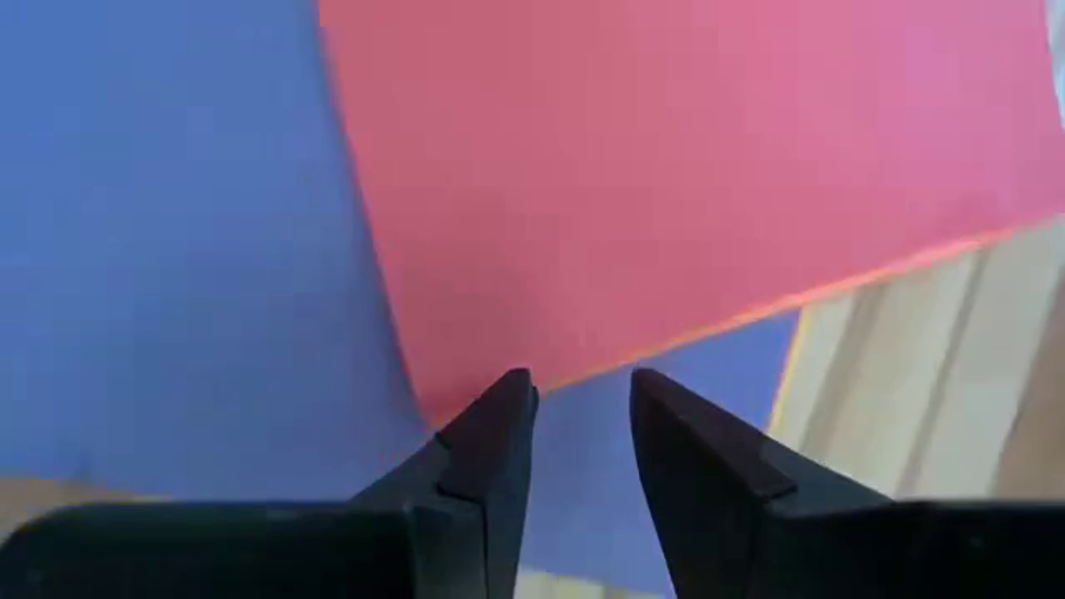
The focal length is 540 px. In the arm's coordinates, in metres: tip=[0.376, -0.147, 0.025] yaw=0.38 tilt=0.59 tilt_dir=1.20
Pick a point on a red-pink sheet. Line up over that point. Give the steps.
Red-pink sheet: pixel (644, 163)
Where the gripper would land: (567, 395)
Offset right in the picture ≈ 0.017 m
Offset up in the picture ≈ 0.051 m
Picture right, in the arm's axes = (cos(yaw), sin(yaw)) = (cos(0.38), sin(0.38)) = (0.929, 0.371)
Picture up, in the arm's axes = (-sin(yaw), cos(yaw)) = (-0.371, 0.929)
Move = offset right × picture right + offset up × picture up = 0.017 × (0.929, 0.371) + 0.051 × (-0.371, 0.929) = (-0.003, 0.054) m
Goal = tip + move = (0.376, -0.147) + (-0.003, 0.054) = (0.373, -0.093) m
Distance to move = √((-0.003)² + 0.054²) = 0.054 m
Lined up before moving (within 0.02 m)? 0.054 ≥ 0.02, so no
